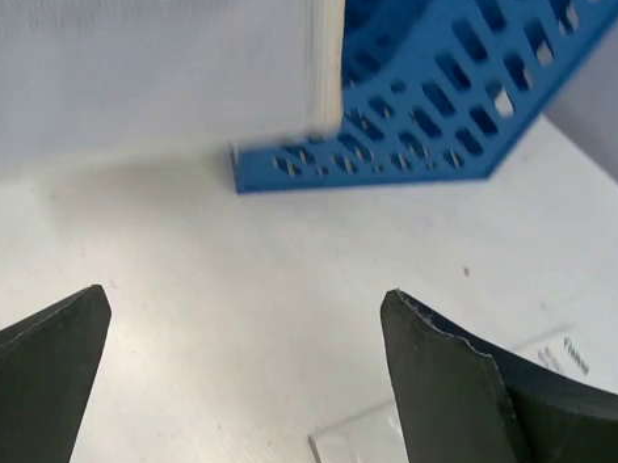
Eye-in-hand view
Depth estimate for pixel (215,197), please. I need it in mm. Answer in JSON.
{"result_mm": 456}
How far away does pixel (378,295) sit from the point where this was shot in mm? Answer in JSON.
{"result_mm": 436}
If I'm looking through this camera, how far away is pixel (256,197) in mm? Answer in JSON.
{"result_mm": 463}
